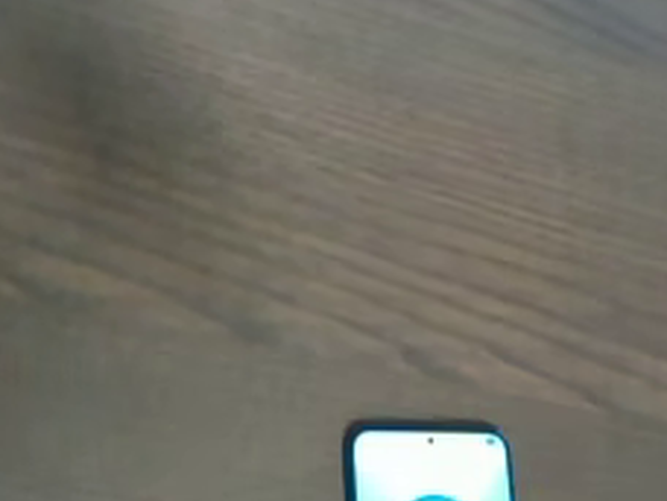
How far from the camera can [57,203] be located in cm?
38.7

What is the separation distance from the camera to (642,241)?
51.1 centimetres

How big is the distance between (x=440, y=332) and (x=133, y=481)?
158mm

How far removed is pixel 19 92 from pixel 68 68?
2.5 centimetres

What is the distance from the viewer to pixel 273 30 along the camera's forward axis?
46.0 cm

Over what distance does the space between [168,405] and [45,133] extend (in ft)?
0.417

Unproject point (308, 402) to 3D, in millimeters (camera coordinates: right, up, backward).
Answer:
(-12, -65, -407)

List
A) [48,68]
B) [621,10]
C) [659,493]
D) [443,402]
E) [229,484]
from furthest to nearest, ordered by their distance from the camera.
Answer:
[621,10] → [659,493] → [443,402] → [48,68] → [229,484]

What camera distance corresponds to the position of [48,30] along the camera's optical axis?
0.411 meters

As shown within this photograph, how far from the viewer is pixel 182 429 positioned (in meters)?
0.380

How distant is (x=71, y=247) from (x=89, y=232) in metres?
0.010

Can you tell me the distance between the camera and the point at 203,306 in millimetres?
401

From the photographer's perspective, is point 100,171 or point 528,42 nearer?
point 100,171

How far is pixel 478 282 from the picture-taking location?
0.463 metres

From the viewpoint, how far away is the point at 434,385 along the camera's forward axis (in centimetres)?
43.5

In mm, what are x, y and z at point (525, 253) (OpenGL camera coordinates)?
(87, -2, -479)

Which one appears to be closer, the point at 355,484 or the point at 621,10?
the point at 355,484

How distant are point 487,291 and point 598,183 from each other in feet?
0.303

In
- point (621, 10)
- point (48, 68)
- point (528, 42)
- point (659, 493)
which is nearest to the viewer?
point (48, 68)

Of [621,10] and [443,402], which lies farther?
[621,10]

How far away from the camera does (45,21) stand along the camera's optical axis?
0.412m

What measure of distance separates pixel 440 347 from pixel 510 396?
4.0cm

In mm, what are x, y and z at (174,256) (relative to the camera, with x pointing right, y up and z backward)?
(-69, -2, -402)
